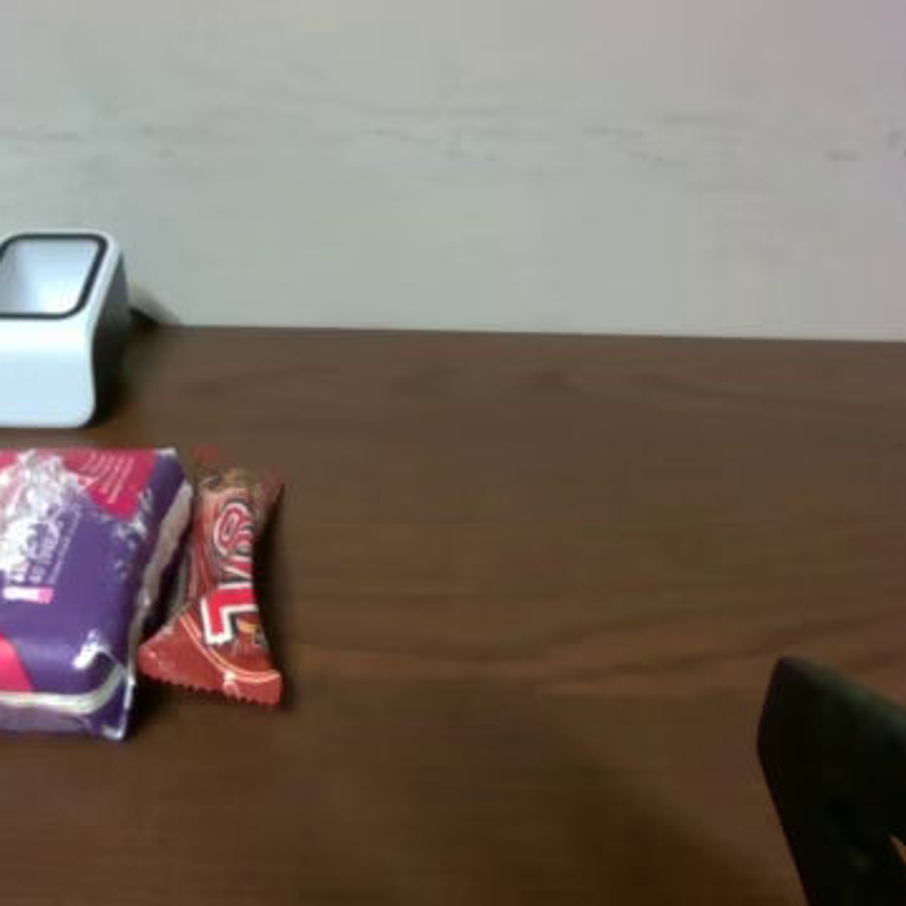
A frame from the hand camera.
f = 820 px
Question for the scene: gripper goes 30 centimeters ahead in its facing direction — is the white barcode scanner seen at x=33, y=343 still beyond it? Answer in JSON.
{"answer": true}

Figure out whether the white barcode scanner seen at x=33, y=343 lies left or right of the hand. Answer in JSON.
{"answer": "left"}

